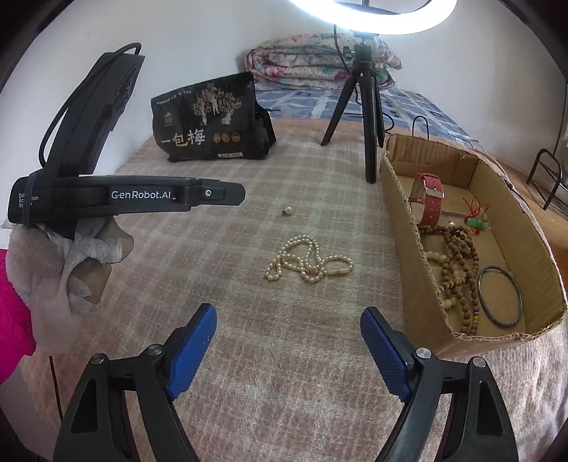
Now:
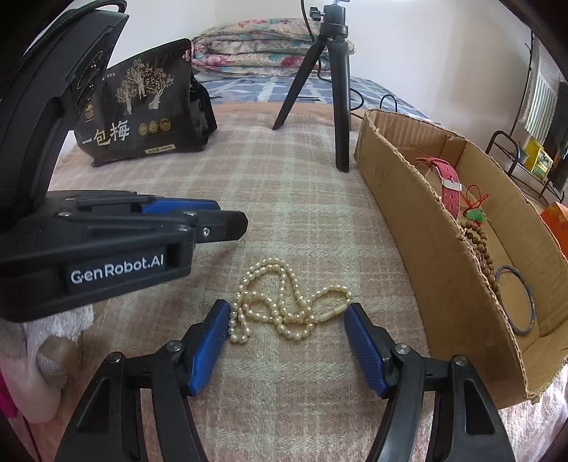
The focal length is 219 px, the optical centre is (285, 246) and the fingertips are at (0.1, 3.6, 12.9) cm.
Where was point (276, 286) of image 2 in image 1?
[304, 251]
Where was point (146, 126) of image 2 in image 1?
[219, 136]
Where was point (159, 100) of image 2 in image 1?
[230, 118]
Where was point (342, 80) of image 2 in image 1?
[370, 110]
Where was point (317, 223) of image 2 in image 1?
[340, 217]
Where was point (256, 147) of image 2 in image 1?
[306, 160]
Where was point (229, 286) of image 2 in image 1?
[275, 248]
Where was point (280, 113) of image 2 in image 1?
[326, 132]
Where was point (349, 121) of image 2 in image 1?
[378, 142]
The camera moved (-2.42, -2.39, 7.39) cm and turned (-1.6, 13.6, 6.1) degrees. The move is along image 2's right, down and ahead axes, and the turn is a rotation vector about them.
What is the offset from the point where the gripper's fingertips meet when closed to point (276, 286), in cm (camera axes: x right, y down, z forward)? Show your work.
Same point in image 1: (304, 251)
Lens distortion: small
Corrected for the turn = (304, 251) rotated by (1.6, -13.6, -6.1) degrees = (252, 246)
Parallax in y = 246 - 286 = -40 px
Pixels from centre = 246 - 246 = 0 px
Depth = (focal length × move down - pixels from centre × move ahead) / parallax = (219 × (-2.39) - 0 × 7.39) / (-40) = (-523.41 - 0) / (-40) = -523.41 / (-40) = 13.1 cm
Right of the camera = (x - centre x) × depth / focal length = (276 - 285) × 13.1 / 219 = -0.5 cm
Down from the camera = (y - centre y) × depth / focal length = (286 - 246) × 13.1 / 219 = 2.4 cm
From the fingertips = (right, down, depth) - fingertips = (-0.5, 2.4, 13.1) - (0.1, 3.6, 12.9) = (-0.6, -1.2, 0.2) cm
Between the fingers? maybe
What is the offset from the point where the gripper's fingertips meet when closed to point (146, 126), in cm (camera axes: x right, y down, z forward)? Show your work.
Same point in image 1: (219, 136)
Lens distortion: too large to triangulate
Depth by eye ≈ 20.2 cm
Right of the camera ≈ -17.5 cm
Down from the camera ≈ -15.1 cm
From the fingertips = (right, down, depth) - fingertips = (-17.5, -15.1, 20.2) - (0.1, 3.6, 12.9) = (-17.6, -18.7, 7.3) cm
Between the fingers? no
